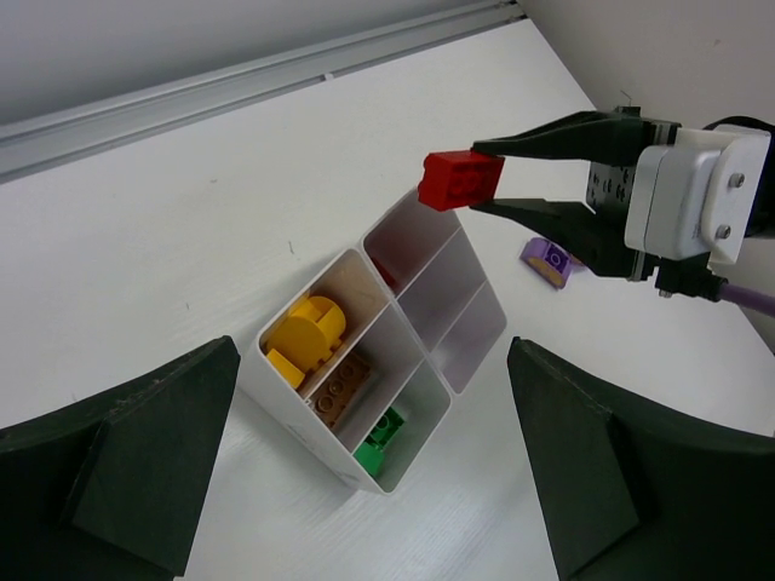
If y counts upward from the bottom of the image, does max(y of the yellow brick seen at column 309, row 333, y of the rail seen at column 244, row 91) equal the y of the yellow brick seen at column 309, row 333? Answer: no
Would a line sliding down from the top of the photo reach the yellow brick seen at column 309, row 333 before the rail seen at column 244, row 91? Answer: no
